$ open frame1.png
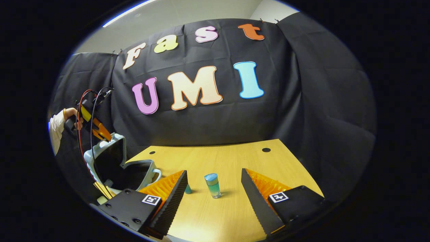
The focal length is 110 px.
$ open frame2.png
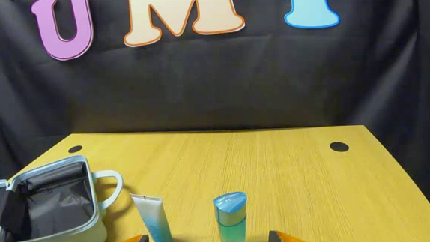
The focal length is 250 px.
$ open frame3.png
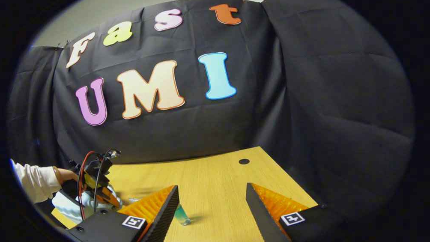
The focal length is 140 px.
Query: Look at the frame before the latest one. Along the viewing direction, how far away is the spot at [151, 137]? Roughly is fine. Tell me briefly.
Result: Around 814 millimeters.
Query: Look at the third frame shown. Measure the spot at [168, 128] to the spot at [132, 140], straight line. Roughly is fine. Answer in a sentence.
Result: They're about 258 millimeters apart.
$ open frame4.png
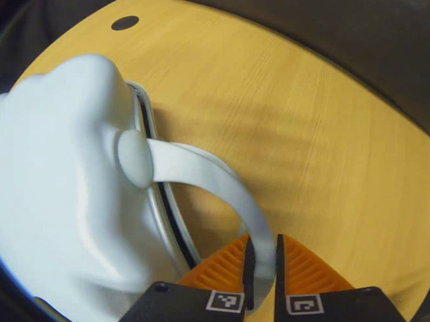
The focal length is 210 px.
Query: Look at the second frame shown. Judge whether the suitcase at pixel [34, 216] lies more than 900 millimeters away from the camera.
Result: no
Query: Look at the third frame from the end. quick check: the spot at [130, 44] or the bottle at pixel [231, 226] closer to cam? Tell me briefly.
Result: Closer: the bottle at pixel [231, 226]
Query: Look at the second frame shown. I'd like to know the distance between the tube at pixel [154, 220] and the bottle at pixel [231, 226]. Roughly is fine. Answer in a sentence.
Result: I get 119 millimeters.
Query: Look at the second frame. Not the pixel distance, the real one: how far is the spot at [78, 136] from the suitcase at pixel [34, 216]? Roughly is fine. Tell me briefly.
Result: ~568 millimeters
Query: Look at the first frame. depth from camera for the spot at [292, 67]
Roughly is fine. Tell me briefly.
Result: Around 625 millimeters.
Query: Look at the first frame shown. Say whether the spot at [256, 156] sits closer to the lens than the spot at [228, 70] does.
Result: yes
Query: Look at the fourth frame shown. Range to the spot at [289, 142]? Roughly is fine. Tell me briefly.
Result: 287 millimeters, roughly.
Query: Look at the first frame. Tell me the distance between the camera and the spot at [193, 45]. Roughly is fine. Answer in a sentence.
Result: The camera is 712 millimeters from the spot at [193, 45].
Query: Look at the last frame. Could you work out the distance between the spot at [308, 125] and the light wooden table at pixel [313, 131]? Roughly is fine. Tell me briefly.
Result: Close to 15 millimeters.
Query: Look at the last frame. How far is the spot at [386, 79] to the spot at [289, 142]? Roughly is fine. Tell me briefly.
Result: 285 millimeters or so.
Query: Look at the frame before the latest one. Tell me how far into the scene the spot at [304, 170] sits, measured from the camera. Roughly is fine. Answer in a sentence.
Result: It's about 732 millimeters away.
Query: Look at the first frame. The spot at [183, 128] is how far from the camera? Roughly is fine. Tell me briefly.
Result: Somewhere near 818 millimeters.
